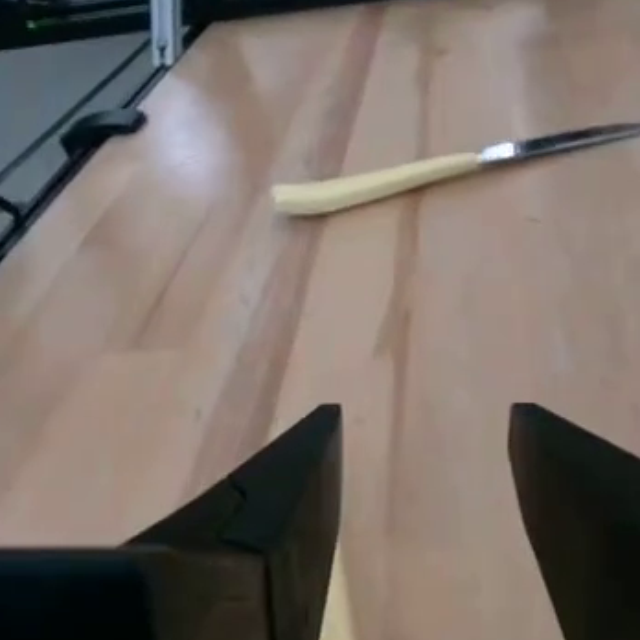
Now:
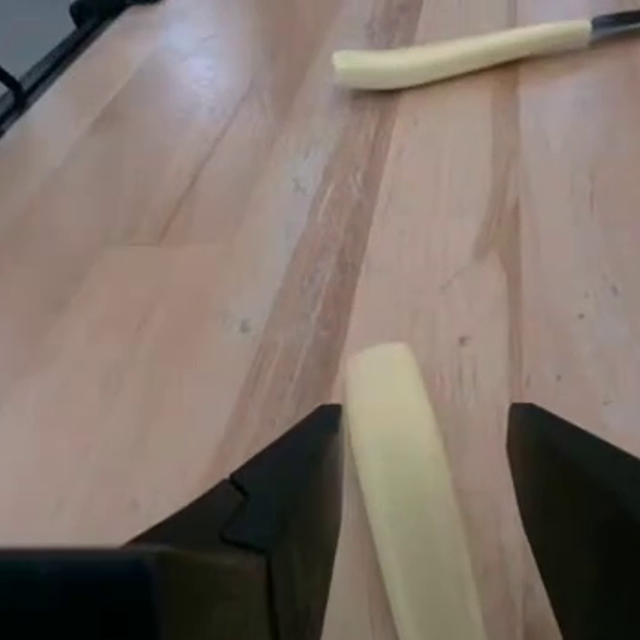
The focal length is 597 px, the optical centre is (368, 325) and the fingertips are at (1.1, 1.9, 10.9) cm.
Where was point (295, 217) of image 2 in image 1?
[239, 325]
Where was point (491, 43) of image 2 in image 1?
[402, 172]
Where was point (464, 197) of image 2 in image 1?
[369, 304]
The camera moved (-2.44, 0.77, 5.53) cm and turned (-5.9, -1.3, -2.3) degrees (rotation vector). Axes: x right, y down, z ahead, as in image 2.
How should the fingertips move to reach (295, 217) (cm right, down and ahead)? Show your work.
Match in image 1: (239, 325)
Lens distortion: small
Without the rotation = (239, 325) rotated by (5.9, 1.3, 2.3) degrees = (254, 259)
Parallax in y = 259 − 217 = 42 px
Pixels from centre = 259 − 325 = -66 px
Depth = (focal length × move down − pixels from centre × move ahead) ÷ parallax = (597 × 0.77 − (-66) × 5.53) ÷ 42 = (459.69 − (-364.98)) ÷ 42 = 824.67 ÷ 42 = 19.6 cm
Right of the camera = (x − centre x) × depth ÷ focal length = (295 − 368) × 19.6 ÷ 597 = -2.4 cm
Down from the camera = (y − centre y) × depth ÷ focal length = (217 − 325) × 19.6 ÷ 597 = -3.5 cm
Offset = (right, down, depth) − fingertips = (-2.4, -3.5, 19.6) − (1.1, 1.9, 10.9) = (-3.5, -5.4, 8.7) cm
Between the fingers? no
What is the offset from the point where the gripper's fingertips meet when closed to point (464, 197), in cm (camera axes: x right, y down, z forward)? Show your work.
Match in image 1: (369, 304)
Lens distortion: small
Without the rotation = (369, 304) rotated by (5.9, 1.3, 2.3) degrees = (385, 242)
Parallax in x = 385 − 464 = -79 px
Pixels from centre = 385 − 368 = 17 px
Depth = (focal length × move right − pixels from centre × move ahead) ÷ parallax = (597 × (-2.44) − 17 × 5.53) ÷ (-79) = (-1456.68 − 94.01) ÷ (-79) = -1550.69 ÷ (-79) = 19.6 cm
Right of the camera = (x − centre x) × depth ÷ focal length = (464 − 368) × 19.6 ÷ 597 = 3.2 cm
Down from the camera = (y − centre y) × depth ÷ focal length = (197 − 325) × 19.6 ÷ 597 = -4.2 cm
Offset = (right, down, depth) − fingertips = (3.2, -4.2, 19.6) − (1.1, 1.9, 10.9) = (2.1, -6.1, 8.7) cm
Between the fingers? no
